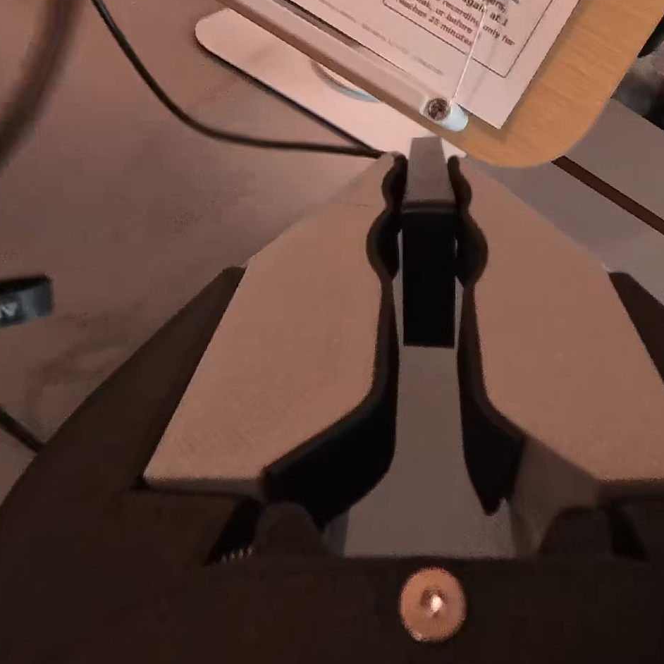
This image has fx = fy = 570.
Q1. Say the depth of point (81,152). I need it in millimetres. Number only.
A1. 333

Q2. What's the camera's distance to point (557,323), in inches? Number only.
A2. 3.2

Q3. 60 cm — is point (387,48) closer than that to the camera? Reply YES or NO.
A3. YES

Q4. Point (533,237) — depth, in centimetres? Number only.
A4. 9.7

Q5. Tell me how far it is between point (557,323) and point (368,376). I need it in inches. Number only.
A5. 1.1

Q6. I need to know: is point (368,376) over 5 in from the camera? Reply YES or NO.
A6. NO

